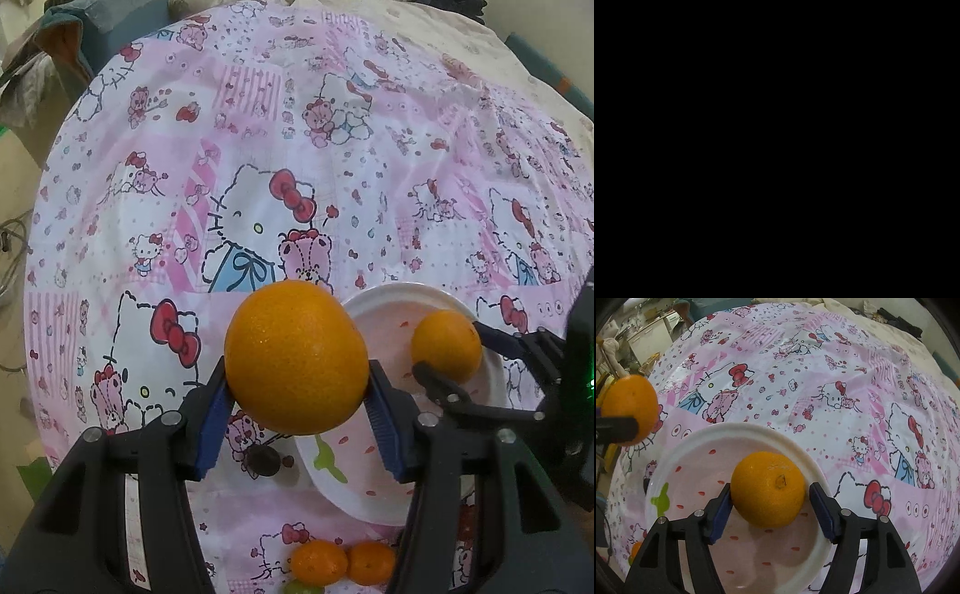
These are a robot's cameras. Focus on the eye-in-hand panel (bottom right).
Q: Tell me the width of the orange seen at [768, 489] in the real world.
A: Around 5.9 centimeters, I'd say.
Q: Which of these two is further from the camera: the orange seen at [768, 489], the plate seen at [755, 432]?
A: The plate sits farther back.
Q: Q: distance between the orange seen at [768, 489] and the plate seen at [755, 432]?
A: Just about 7.3 centimeters.
